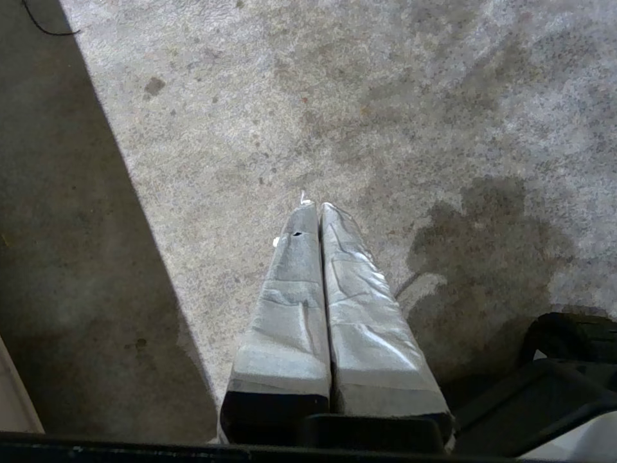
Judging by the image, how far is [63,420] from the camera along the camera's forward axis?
543mm

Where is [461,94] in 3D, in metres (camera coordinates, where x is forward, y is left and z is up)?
(0.499, -0.177, 0.160)

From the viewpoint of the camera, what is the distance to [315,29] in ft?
1.582

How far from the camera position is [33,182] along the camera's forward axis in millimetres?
493

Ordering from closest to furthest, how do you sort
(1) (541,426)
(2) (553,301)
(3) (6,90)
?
(1) (541,426) → (3) (6,90) → (2) (553,301)

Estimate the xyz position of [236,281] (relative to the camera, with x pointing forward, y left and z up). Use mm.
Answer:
(521, 92, -64)

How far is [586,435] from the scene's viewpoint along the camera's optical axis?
29.4cm

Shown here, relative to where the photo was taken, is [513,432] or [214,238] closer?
[513,432]

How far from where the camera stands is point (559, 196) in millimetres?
521

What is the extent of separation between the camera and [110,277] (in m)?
0.514

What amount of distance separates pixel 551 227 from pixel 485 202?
87mm

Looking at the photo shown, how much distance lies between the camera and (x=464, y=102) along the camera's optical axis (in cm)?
50.1

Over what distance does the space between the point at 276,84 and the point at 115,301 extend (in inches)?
13.41

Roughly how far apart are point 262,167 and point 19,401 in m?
0.355

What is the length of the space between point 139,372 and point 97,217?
0.214 meters

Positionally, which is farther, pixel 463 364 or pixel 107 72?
pixel 463 364

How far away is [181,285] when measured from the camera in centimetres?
51.9

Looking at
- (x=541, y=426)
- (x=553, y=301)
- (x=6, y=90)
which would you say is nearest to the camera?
(x=541, y=426)

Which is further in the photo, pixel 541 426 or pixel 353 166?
pixel 353 166

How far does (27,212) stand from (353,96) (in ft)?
1.408

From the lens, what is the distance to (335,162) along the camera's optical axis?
505mm

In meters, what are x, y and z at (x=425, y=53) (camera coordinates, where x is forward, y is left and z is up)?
(0.491, -0.133, 0.206)

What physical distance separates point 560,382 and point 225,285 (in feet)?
1.178
